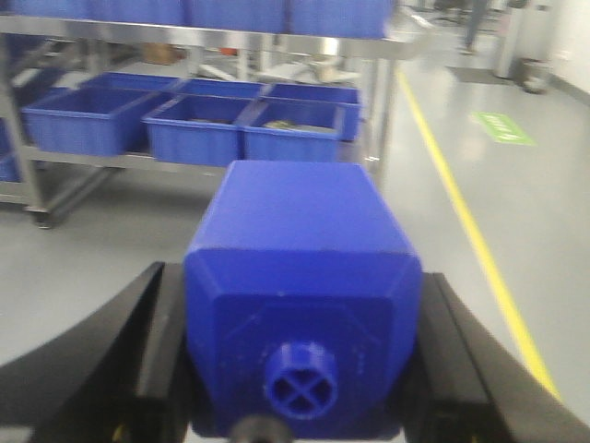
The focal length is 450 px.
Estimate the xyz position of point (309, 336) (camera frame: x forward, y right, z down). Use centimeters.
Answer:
(8.1, 0.4, 2.4)

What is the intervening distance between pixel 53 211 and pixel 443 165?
221.7 cm

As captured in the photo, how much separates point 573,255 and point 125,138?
1.982 metres

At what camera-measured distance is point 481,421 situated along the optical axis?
6.9 centimetres

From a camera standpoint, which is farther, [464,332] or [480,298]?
[480,298]

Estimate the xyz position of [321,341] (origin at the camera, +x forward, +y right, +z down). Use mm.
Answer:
(81, 7, 25)

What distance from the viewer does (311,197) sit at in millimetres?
109

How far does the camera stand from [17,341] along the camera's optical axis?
1511 millimetres

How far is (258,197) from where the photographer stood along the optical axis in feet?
0.351

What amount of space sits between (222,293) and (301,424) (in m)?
0.030

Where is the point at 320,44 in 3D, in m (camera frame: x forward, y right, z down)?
(1.539, 0.121, -0.527)

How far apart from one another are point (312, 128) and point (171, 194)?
89.2 cm

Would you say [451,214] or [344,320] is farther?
[451,214]

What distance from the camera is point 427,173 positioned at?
2740 millimetres

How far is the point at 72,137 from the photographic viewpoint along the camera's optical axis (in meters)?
1.793

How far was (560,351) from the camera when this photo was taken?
152.6 centimetres

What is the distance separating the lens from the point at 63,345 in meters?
0.074

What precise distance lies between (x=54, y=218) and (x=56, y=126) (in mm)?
553

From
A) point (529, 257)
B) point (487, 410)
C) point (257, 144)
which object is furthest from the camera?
point (529, 257)

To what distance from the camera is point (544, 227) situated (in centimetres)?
223.1

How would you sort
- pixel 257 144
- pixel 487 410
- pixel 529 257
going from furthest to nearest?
pixel 529 257 > pixel 257 144 > pixel 487 410

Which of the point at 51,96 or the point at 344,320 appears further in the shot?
the point at 51,96

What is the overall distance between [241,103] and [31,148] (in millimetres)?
883
